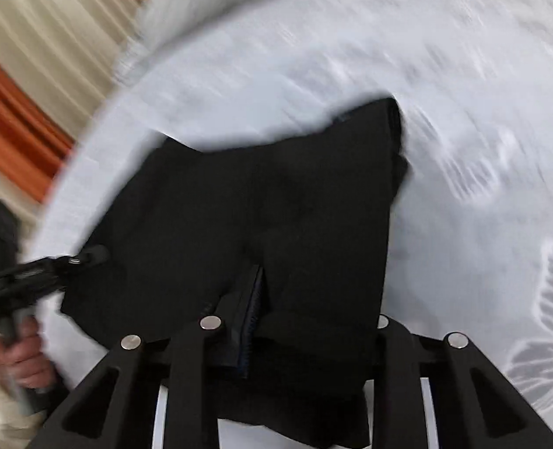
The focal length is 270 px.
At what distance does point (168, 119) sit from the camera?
1.355ft

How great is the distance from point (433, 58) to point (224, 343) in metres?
0.316

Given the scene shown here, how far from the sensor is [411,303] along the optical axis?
0.452 ft

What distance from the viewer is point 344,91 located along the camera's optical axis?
24.5 cm

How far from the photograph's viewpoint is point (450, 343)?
63mm

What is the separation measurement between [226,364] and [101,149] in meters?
0.671

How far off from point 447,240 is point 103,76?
1925 millimetres

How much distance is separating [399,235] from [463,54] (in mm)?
232

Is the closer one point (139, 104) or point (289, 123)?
point (289, 123)

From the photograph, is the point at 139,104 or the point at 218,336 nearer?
the point at 218,336

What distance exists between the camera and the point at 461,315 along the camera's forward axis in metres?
0.120

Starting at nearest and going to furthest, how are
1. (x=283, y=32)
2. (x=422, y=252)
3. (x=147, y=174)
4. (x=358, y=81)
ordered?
(x=422, y=252) → (x=358, y=81) → (x=147, y=174) → (x=283, y=32)

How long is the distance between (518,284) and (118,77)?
1205mm

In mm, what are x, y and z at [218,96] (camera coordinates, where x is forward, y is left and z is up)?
(363, 90, 189)

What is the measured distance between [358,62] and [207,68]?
332mm

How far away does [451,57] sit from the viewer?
0.203 m

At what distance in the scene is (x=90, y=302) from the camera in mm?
219

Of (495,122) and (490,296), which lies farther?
(495,122)

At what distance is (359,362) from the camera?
75 mm

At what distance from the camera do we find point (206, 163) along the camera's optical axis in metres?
0.255

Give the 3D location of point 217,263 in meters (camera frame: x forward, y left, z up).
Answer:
(0.190, 0.042, -0.029)

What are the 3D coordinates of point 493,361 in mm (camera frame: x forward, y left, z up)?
(97, -116, -80)

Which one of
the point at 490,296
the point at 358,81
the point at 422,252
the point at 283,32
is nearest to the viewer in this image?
the point at 490,296
